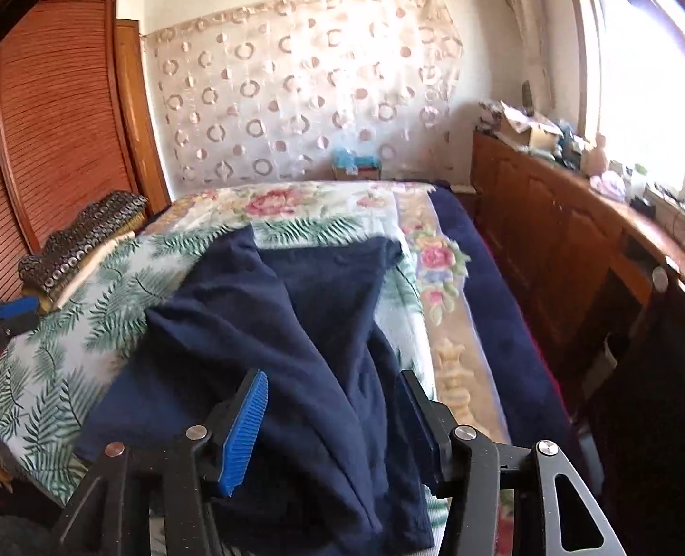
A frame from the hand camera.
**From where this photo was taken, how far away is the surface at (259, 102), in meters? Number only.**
1.73

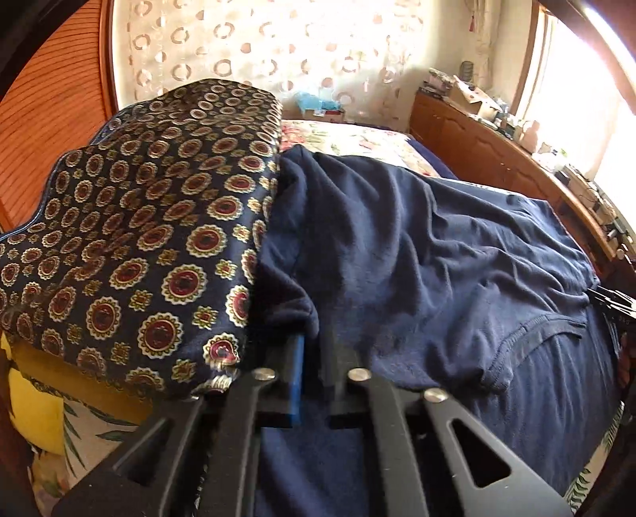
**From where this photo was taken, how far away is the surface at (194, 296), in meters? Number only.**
0.08

